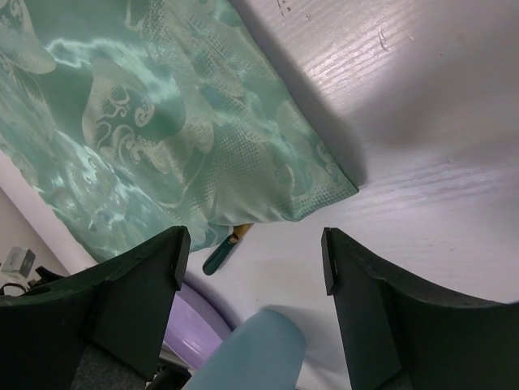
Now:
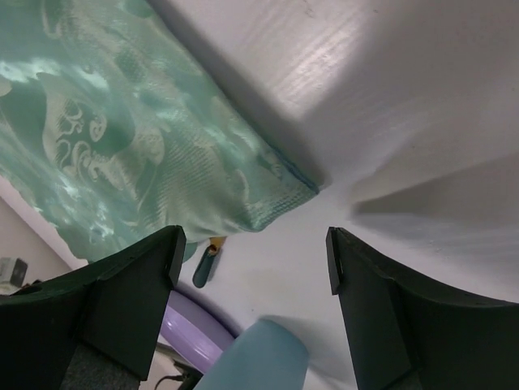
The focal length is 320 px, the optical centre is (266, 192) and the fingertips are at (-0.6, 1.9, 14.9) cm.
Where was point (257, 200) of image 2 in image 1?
[302, 192]
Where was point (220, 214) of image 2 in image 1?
[266, 202]
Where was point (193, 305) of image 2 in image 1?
[194, 294]
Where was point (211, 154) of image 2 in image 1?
[262, 149]
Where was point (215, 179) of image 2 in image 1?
[264, 171]
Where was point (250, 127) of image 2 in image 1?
[313, 131]
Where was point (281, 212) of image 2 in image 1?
[323, 205]
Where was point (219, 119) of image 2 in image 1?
[283, 119]
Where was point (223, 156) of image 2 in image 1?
[274, 152]
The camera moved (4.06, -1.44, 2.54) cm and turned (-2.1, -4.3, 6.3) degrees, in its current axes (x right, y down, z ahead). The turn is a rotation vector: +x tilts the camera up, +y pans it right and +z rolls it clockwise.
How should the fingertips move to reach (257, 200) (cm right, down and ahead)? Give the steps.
Same point in image 1: (302, 192)
Lens distortion: small
Corrected for the turn = (302, 192) rotated by (2.1, 4.3, -6.3) degrees = (326, 175)
Shift in x = 326 - 257 = 69 px
Pixels from centre = 326 - 266 = 60 px
Depth = (focal length · move right - pixels from centre · move ahead) / shift = (320 · 4.06 - 60 · 2.54) / 69 = (1299.2 - 152.4) / 69 = 1146.8 / 69 = 16.6 cm
Right of the camera = (x - centre x) · depth / focal length = (257 - 266) · 16.6 / 320 = -0.5 cm
Down from the camera = (y - centre y) · depth / focal length = (200 - 192) · 16.6 / 320 = 0.4 cm
Offset = (right, down, depth) - fingertips = (-0.5, 0.4, 16.6) - (-0.6, 1.9, 14.9) = (0.1, -1.5, 1.7) cm
Between the fingers? no
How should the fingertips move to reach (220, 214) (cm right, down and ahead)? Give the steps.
Same point in image 1: (266, 202)
Lens distortion: small
Corrected for the turn = (266, 202) rotated by (2.1, 4.3, -6.3) degrees = (290, 189)
Shift in x = 290 - 220 = 70 px
Pixels from centre = 290 - 266 = 24 px
Depth = (focal length · move right - pixels from centre · move ahead) / shift = (320 · 4.06 - 24 · 2.54) / 70 = (1299.2 - 60.96) / 70 = 1238.24 / 70 = 17.7 cm
Right of the camera = (x - centre x) · depth / focal length = (220 - 266) · 17.7 / 320 = -2.5 cm
Down from the camera = (y - centre y) · depth / focal length = (214 - 192) · 17.7 / 320 = 1.2 cm
Offset = (right, down, depth) - fingertips = (-2.5, 1.2, 17.7) - (-0.6, 1.9, 14.9) = (-1.9, -0.7, 2.8) cm
Between the fingers? no
